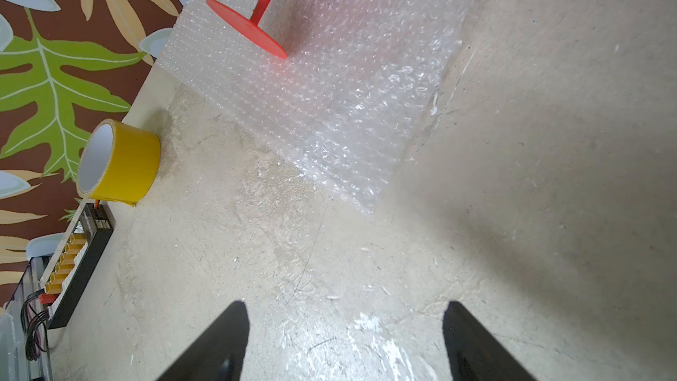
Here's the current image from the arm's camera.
Which side should I shove the yellowish tape roll located at column 120, row 155 from, left or right, so it slides out of the frame across the closer side edge? Right
On a centred gripper, which side is a bumper pad against the yellowish tape roll located at column 120, row 155 least needed, right or left? Right
